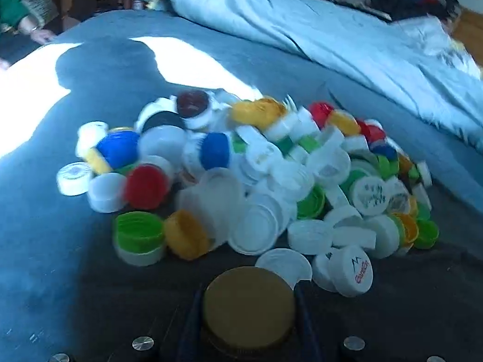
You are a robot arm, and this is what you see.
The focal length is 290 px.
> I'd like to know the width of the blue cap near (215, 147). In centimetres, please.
2.0 centimetres
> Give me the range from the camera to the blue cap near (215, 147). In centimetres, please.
18.9 centimetres
